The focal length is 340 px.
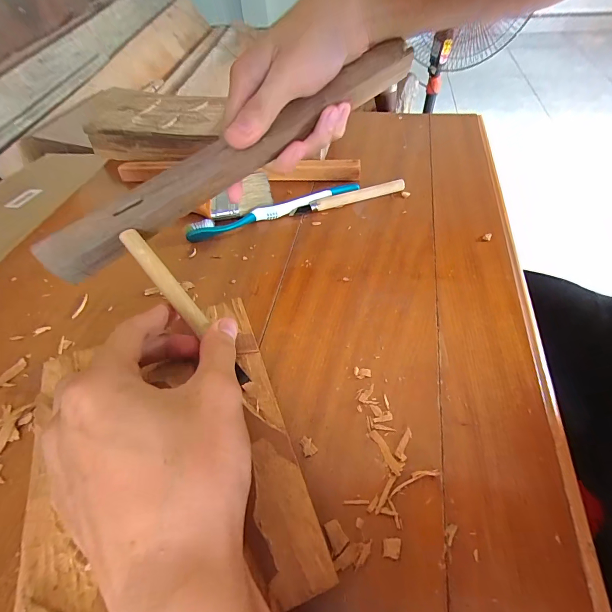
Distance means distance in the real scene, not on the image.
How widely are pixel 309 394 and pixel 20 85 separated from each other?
1162mm

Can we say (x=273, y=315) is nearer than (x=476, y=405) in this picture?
No

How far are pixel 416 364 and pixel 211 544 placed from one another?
0.178m

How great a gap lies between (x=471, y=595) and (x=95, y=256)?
282 millimetres

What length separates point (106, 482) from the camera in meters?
0.119

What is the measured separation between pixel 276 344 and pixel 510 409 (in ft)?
0.542

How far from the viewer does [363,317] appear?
27.6cm

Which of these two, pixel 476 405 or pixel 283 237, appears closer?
pixel 476 405

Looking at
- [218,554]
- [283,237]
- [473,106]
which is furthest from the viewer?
[473,106]

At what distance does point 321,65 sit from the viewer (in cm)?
23.3

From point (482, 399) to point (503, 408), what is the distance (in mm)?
13

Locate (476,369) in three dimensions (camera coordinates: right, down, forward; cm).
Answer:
(12.0, 4.5, 24.0)

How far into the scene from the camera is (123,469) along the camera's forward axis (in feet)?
0.391

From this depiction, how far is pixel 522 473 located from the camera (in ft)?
0.652

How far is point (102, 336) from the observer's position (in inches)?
10.95

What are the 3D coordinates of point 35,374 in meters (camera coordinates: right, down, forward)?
(-0.207, 0.053, 0.260)

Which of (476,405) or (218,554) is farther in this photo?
(476,405)

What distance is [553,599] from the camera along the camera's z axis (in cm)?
16.5

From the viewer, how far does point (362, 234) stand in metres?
0.336

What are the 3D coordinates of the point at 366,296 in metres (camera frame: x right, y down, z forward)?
(0.052, -0.008, 0.289)

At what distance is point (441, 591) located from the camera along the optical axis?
167 mm

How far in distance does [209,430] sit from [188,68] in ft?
4.716

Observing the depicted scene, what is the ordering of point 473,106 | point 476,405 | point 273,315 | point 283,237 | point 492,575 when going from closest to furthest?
point 492,575 → point 476,405 → point 273,315 → point 283,237 → point 473,106
